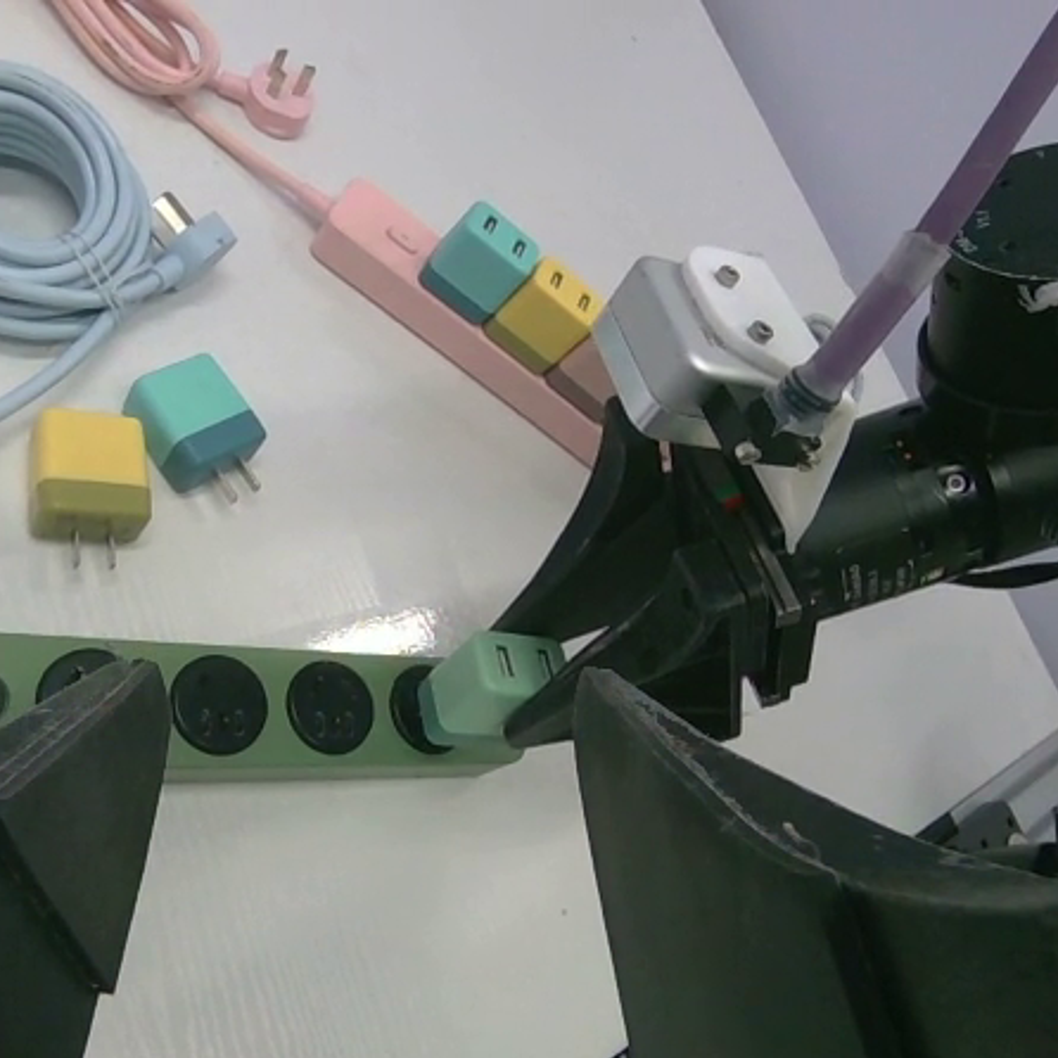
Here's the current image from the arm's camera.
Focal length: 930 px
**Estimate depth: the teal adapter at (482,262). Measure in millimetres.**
~449 mm

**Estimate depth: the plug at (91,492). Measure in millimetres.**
~341 mm

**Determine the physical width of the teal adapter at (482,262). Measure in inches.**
~1.9 in

